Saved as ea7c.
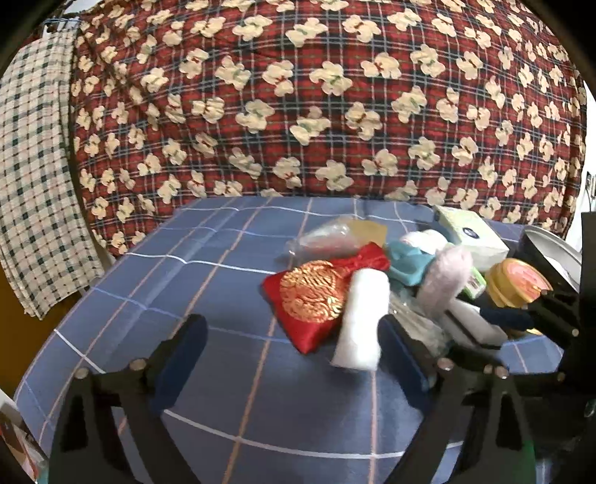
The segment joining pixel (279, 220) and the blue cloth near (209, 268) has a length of 161 millimetres.
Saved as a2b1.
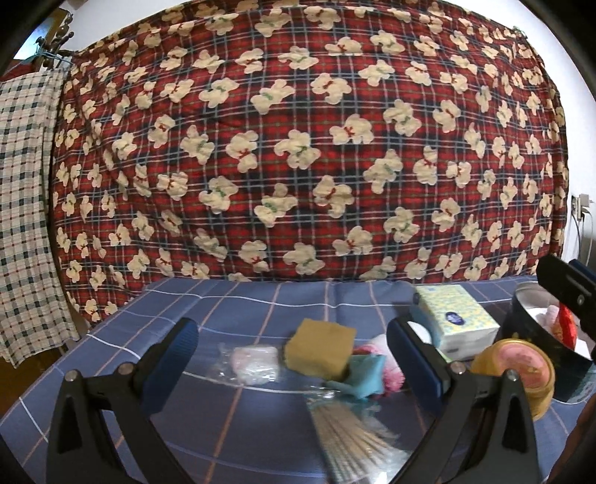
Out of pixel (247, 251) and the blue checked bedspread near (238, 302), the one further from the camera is pixel (247, 251).
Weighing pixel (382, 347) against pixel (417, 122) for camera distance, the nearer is pixel (382, 347).
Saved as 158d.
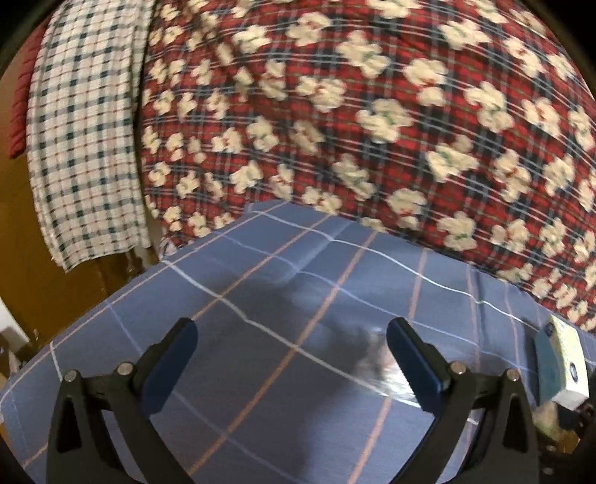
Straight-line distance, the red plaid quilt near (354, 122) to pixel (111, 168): 651 millimetres.
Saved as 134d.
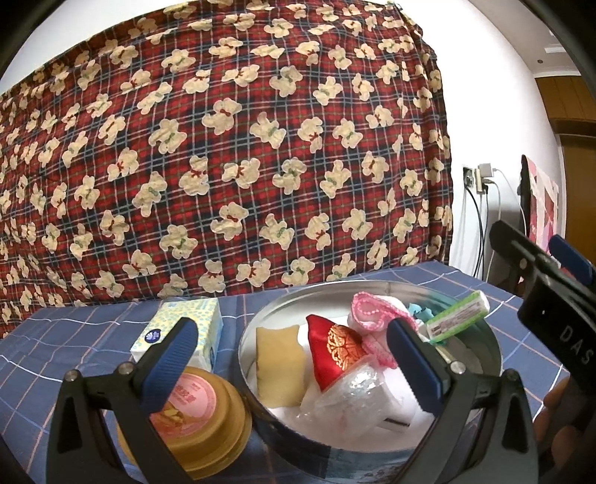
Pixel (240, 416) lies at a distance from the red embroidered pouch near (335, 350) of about 93 millimetres.
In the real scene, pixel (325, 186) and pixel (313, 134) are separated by 117 millimetres, point to point.
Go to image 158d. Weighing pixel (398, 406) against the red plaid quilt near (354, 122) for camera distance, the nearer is pixel (398, 406).
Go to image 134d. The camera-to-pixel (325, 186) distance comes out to 472 millimetres.
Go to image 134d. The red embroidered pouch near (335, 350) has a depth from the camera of 173 millimetres.
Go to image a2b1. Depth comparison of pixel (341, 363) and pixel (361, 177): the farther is pixel (361, 177).
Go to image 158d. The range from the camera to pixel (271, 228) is 342 millimetres.
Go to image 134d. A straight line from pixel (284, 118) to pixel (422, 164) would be 392 millimetres long.
